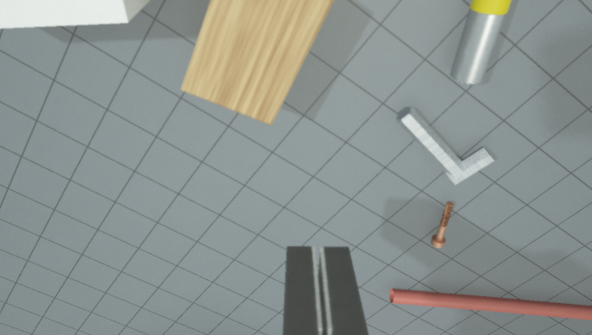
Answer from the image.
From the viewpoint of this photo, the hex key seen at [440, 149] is 16 centimetres away.
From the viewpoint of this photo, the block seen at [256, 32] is 12 centimetres away.
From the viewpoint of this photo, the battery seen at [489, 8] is 13 centimetres away.
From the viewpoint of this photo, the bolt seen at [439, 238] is 19 centimetres away.
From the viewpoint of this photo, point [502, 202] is 18 centimetres away.
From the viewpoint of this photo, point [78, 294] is 22 centimetres away.
